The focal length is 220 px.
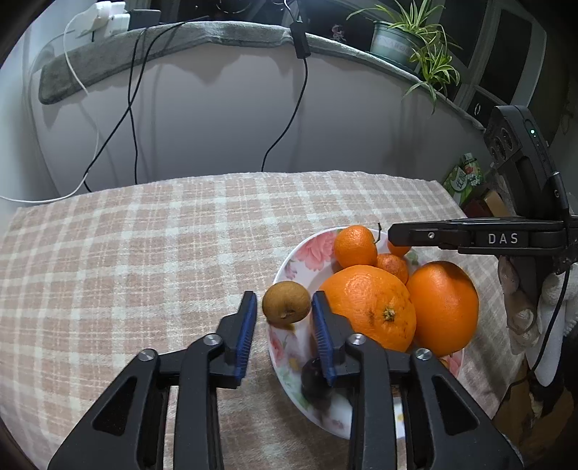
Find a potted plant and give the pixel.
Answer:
(405, 39)

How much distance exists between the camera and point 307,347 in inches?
5.35

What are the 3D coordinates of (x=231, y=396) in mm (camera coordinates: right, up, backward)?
(-36, -105, -120)

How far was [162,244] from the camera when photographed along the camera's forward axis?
18.1cm

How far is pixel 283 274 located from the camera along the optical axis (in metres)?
0.152

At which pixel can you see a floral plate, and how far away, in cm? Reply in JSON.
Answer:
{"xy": [314, 250], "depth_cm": 17.7}

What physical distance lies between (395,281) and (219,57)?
0.368m

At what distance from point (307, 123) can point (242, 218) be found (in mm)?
283

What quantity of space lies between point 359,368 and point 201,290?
0.136m

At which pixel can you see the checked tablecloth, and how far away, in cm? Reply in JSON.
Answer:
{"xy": [145, 246], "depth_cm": 17.6}

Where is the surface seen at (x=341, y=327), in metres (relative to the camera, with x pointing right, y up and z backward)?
(0.024, -0.037, -0.088)

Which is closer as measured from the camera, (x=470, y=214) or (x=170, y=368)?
(x=170, y=368)

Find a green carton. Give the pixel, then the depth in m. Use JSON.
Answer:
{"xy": [464, 177], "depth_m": 0.593}

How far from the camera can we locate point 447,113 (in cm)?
42.7

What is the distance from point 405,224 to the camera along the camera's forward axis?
155 mm

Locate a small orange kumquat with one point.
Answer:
(397,250)

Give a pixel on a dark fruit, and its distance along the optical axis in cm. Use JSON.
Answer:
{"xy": [312, 379], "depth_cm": 10.2}

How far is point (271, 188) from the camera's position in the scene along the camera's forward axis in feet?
0.857

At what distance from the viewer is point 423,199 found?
1.111 ft

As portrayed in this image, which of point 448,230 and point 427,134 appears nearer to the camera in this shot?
point 448,230

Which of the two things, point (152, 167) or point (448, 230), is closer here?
point (448, 230)

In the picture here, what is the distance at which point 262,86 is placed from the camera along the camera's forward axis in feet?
1.004

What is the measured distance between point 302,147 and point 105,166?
15.83 inches
